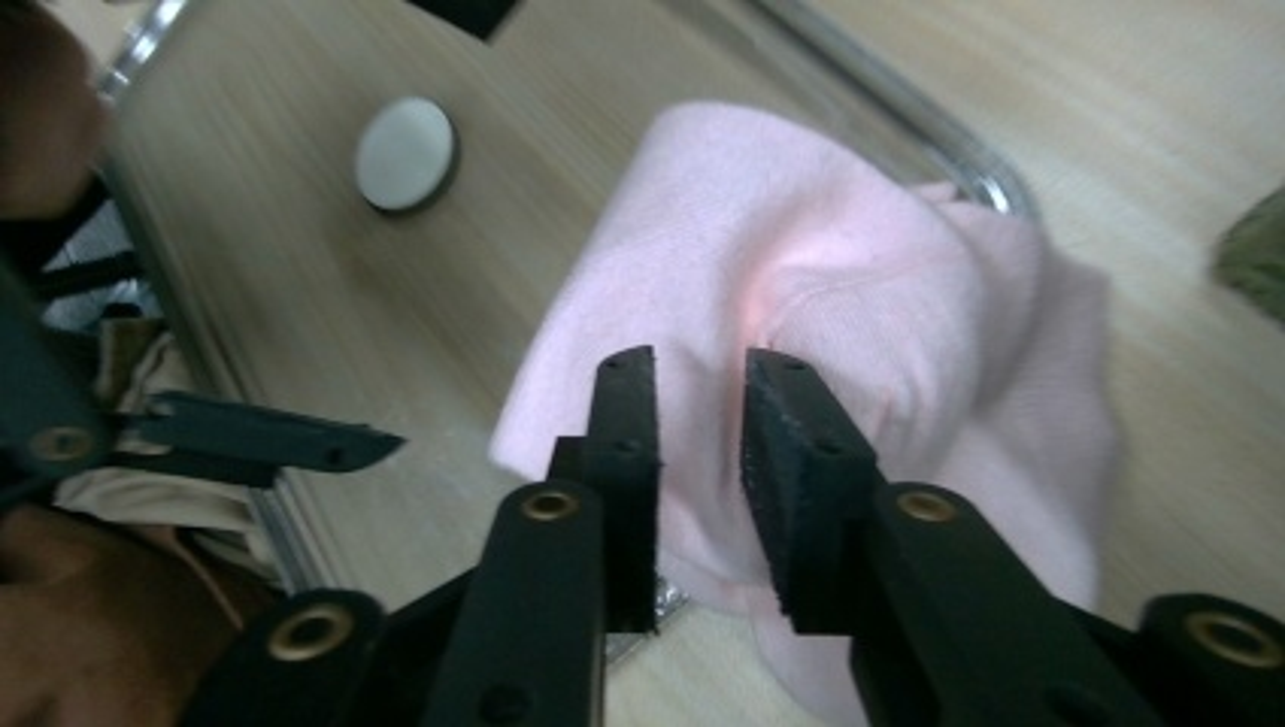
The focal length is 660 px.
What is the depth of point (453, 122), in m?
0.199
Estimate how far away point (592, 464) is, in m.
0.070
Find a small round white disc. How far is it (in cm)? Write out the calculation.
Position in the image: (407, 140)
Opposite edges: (365, 193), (444, 114)
Size in pixels = sqrt((444 - 365)**2 + (193 - 114)**2) = 112 px
Actual size ~ 3.4 cm
Depth = focal length * actual size / size in pixels = 660 * 3.4 / 112 = 20.0 cm
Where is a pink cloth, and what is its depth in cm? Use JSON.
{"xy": [765, 249], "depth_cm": 9.9}
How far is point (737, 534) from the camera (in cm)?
9.6
